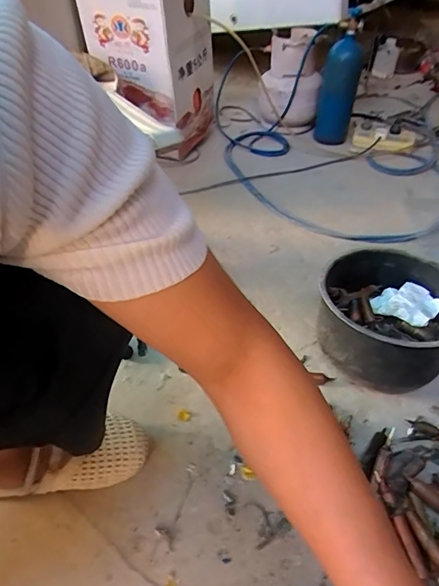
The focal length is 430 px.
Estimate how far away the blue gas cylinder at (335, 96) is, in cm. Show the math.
Edges: (350, 33), (326, 144)
Actual span ≈ 35.2 cm
Span in pixels = √((350 - 326)² + (144 - 33)²) = 114 px
Distance from the camera = focal length · actual span / span in pixels = 430 · 35.2 / 114 = 132.8 cm
